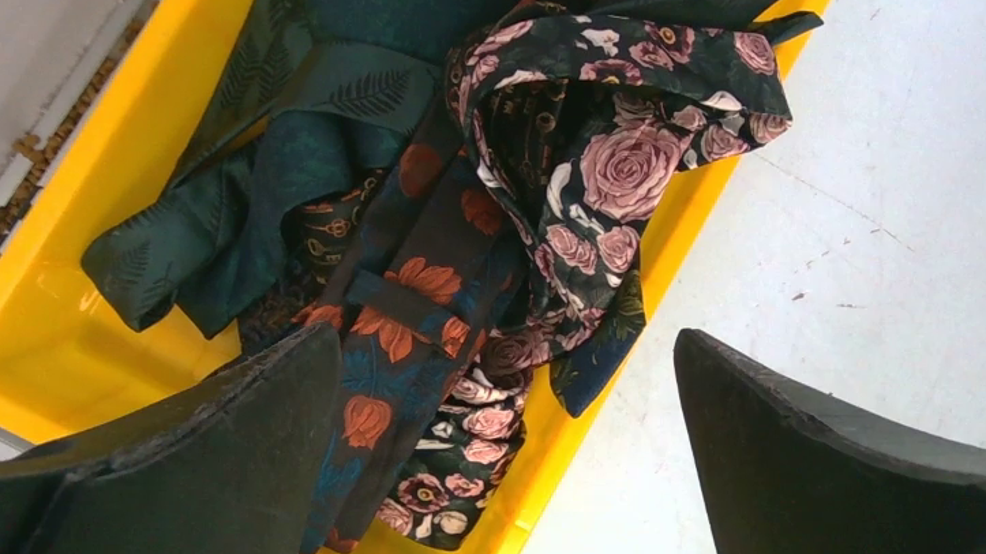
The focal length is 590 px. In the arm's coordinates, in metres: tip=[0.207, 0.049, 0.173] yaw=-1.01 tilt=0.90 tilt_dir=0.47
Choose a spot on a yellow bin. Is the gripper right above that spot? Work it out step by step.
Yellow bin: at (38, 354)
Spot straight below the gripper: (478, 317)
Offset right in the image ≈ -0.195 m
Offset up in the image ≈ -0.017 m
Image right, in the arm's axes = (cos(yaw), sin(yaw)) = (cos(-1.01), sin(-1.01)) = (0.532, -0.847)
Image up, in the arm's axes = (-sin(yaw), cos(yaw)) = (0.847, 0.532)
Move = offset right · image right + offset up · image up = -0.195 · (0.532, -0.847) + (-0.017) · (0.847, 0.532) = (-0.118, 0.156) m
Goal = tip + move = (0.207, 0.049) + (-0.118, 0.156) = (0.089, 0.205) m
Length of the move = √((-0.118)² + 0.156²) = 0.196 m
Lined up (within 0.02 m)? 0.196 ≥ 0.02, so no
